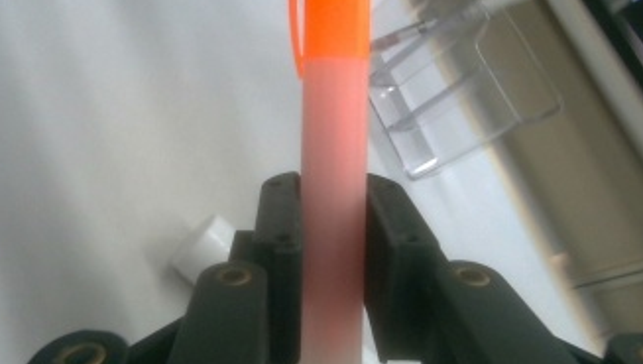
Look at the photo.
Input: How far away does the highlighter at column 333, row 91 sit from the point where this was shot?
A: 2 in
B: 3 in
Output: B
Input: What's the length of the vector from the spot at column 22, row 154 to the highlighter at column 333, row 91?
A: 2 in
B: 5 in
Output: B
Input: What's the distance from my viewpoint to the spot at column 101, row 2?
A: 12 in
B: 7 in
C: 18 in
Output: B
